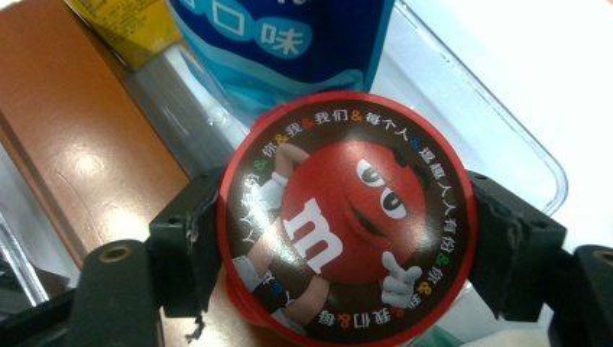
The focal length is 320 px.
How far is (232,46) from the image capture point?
9.3 cm

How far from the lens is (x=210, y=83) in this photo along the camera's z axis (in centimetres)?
15.8

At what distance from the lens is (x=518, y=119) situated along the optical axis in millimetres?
193

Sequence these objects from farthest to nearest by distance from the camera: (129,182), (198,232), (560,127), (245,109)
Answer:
(560,127)
(245,109)
(129,182)
(198,232)

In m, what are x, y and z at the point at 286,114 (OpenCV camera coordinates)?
(-0.005, -0.015, 0.083)

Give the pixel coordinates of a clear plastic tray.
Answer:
(534, 166)

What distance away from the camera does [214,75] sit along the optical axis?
0.12m

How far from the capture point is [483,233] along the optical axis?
0.259ft

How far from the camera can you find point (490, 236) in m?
0.08

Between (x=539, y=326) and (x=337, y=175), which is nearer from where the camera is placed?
(x=337, y=175)

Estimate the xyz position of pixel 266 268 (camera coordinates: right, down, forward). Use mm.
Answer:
(-10, 24, 79)

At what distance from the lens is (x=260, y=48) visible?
8.8 centimetres

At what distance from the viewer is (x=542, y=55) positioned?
205 mm

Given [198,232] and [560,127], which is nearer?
[198,232]

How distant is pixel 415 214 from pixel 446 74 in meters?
0.15

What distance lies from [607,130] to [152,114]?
10.92 inches

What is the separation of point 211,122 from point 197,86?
25 millimetres

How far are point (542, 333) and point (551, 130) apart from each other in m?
0.12
